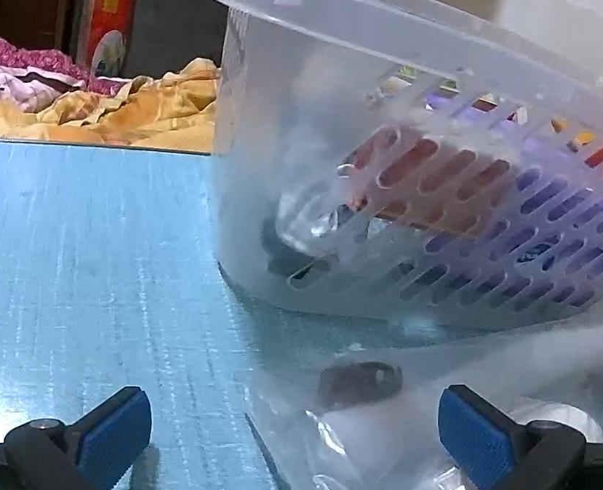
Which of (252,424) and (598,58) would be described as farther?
(598,58)

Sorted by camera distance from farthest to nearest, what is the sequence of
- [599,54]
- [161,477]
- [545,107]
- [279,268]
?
[599,54] → [279,268] → [545,107] → [161,477]

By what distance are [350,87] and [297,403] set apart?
105 mm

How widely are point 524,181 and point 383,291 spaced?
0.07m

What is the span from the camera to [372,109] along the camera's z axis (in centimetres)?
17.4

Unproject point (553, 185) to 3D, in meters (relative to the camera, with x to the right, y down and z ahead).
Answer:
(0.100, -0.025, 0.199)

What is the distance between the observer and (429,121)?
17.4 centimetres

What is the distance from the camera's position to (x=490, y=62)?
0.16 m

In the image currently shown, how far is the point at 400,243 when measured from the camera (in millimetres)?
213

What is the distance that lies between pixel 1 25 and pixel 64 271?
2221 millimetres

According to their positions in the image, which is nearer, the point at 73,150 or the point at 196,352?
the point at 196,352

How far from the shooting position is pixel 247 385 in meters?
0.19

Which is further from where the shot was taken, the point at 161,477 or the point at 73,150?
the point at 73,150

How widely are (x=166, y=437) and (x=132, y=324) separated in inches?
2.06

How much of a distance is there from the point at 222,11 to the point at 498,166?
103.22 inches

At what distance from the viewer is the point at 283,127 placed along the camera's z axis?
0.604ft

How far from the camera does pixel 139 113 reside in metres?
1.05

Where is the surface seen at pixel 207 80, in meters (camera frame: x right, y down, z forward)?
(-0.205, -0.364, 1.146)

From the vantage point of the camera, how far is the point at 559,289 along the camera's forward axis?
245 millimetres

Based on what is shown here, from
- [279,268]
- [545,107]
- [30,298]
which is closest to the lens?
[545,107]

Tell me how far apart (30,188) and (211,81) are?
3.151 feet

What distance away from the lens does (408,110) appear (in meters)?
0.17

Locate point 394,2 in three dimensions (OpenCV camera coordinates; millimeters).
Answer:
(59, -155, 318)
